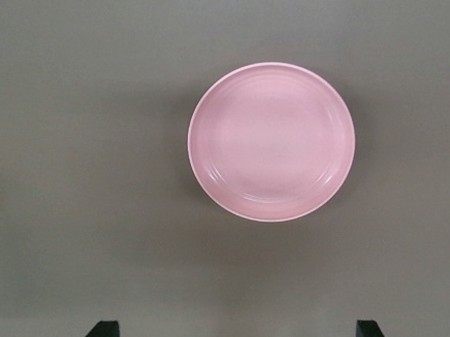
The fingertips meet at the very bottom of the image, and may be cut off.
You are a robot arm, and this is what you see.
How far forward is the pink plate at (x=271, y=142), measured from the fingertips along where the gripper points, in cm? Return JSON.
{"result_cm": 34.0}
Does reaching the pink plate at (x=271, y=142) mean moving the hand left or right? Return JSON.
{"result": "right"}
